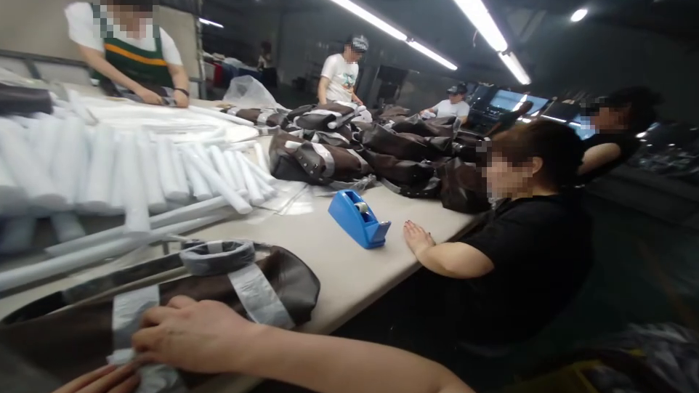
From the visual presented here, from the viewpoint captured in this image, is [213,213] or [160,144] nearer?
[213,213]

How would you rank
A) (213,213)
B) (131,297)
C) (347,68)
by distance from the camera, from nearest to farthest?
(131,297) < (213,213) < (347,68)

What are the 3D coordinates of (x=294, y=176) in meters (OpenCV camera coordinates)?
(-0.185, -0.088, 0.818)

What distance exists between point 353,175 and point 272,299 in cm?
68.0

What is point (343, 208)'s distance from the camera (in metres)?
0.655

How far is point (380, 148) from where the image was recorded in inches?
40.51

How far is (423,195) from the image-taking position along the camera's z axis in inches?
37.97

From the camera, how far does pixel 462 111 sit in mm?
2852

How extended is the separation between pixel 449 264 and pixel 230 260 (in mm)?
356

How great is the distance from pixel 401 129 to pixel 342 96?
120.3 centimetres

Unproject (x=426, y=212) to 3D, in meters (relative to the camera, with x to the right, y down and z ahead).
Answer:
(0.302, 0.083, 0.892)

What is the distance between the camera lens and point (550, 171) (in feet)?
1.776

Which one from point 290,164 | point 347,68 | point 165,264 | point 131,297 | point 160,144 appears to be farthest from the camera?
point 347,68

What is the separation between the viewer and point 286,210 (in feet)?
2.146

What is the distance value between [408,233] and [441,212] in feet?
1.012

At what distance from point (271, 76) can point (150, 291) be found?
28.981ft

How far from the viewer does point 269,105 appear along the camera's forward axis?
65.94 inches

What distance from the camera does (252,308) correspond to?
0.308 meters

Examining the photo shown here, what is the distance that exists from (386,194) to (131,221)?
28.79 inches

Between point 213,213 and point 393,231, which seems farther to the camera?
point 393,231

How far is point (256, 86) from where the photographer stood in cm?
159.7

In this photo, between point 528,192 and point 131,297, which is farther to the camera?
point 528,192

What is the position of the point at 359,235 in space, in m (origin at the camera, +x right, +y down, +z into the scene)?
(0.027, 0.134, 0.595)
